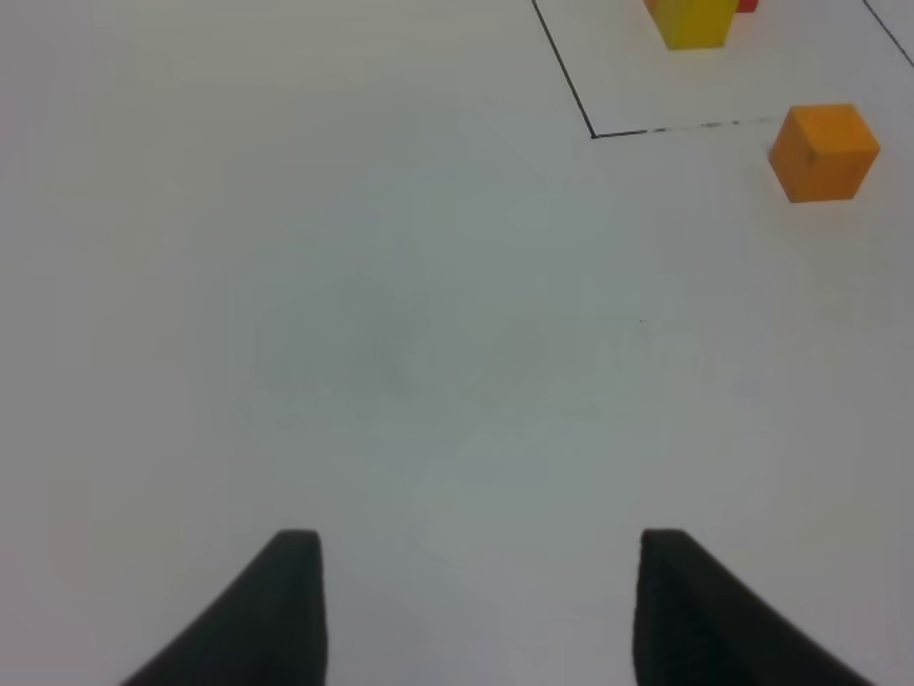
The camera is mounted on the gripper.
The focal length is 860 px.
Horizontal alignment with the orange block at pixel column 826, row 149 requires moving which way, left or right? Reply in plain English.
Right for the orange block at pixel column 826, row 149.
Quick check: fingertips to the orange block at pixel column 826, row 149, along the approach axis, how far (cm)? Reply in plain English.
The orange block at pixel column 826, row 149: 39.6 cm.
